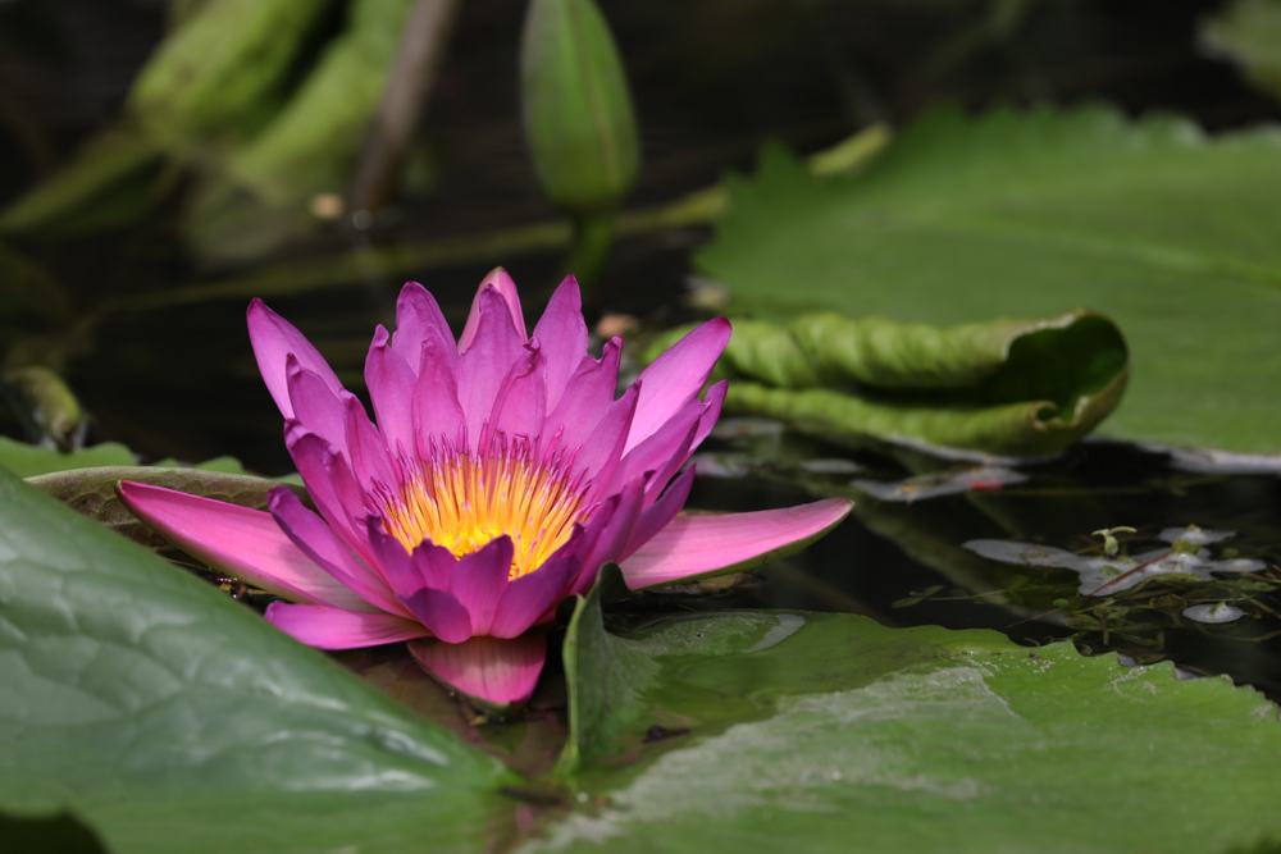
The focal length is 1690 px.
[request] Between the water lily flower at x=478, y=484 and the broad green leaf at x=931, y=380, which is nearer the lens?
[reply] The water lily flower.
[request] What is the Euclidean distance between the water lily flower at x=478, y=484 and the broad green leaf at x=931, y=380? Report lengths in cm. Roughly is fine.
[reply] Somewhere around 14 cm.
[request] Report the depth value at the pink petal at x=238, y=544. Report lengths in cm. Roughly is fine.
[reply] The depth is 28 cm.
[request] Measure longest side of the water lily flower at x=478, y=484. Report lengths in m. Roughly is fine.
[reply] Somewhere around 0.12 m.
